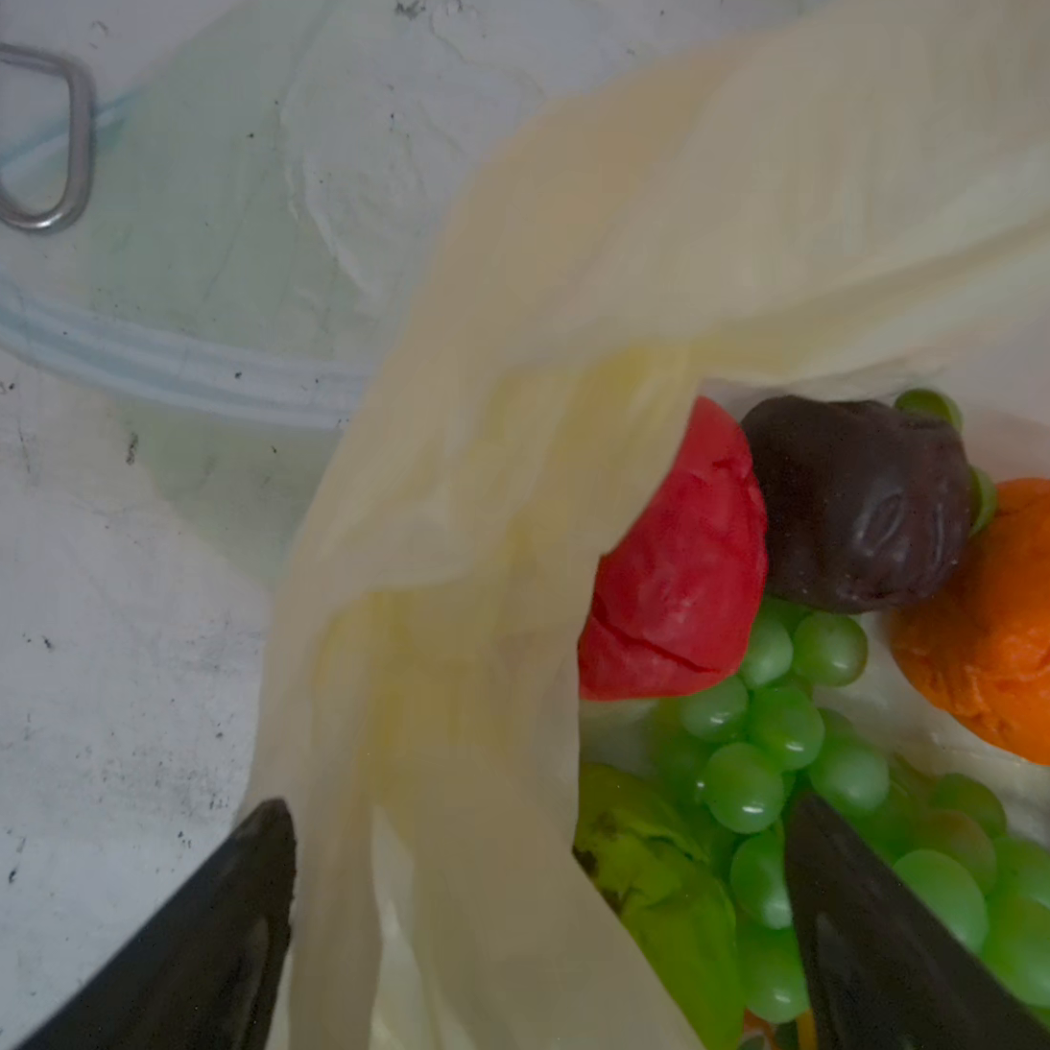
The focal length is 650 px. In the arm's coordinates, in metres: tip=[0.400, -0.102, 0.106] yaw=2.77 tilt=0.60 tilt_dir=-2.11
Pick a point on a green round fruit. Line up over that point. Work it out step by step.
Green round fruit: at (928, 870)
Where the gripper would land: (500, 704)
Error right in the picture ≈ 0.089 m
Error up in the picture ≈ -0.023 m
Picture right, in the arm's axes = (cos(yaw), sin(yaw)) = (cos(2.77), sin(2.77)) = (-0.932, 0.363)
Picture up, in the arm's axes = (-sin(yaw), cos(yaw)) = (-0.363, -0.932)
Move = error right × picture right + error up × picture up = 0.089 × (-0.932, 0.363) + (-0.023) × (-0.363, -0.932) = (-0.075, 0.054) m
New position = tip + move = (0.400, -0.102) + (-0.075, 0.054) = (0.325, -0.048) m
Length of the move = √((-0.075)² + 0.054²) = 0.092 m
Lined up to begin with (within 0.02 m)? 0.092 ≥ 0.02, so no
